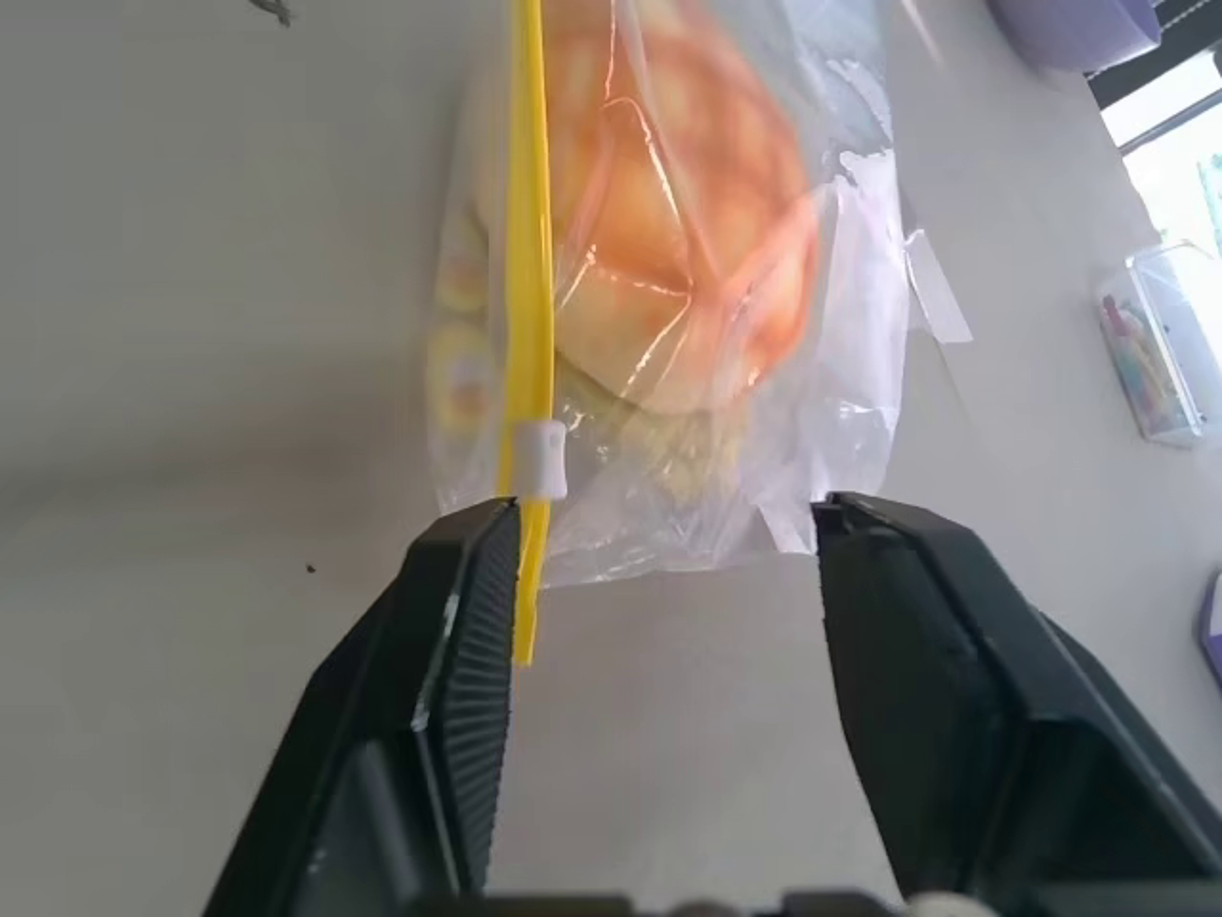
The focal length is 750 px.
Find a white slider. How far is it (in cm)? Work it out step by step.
Pixel: (535, 459)
Edges: (539, 421), (539, 501)
Apparent size = 501 - 421 = 80 px
Physical size ≈ 1.1 cm
Distance = focal length × physical size / apparent size = 750 × 1.1 / 80 = 10.3 cm
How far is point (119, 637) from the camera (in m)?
0.10
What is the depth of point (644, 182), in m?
0.12
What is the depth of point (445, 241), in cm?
15.0
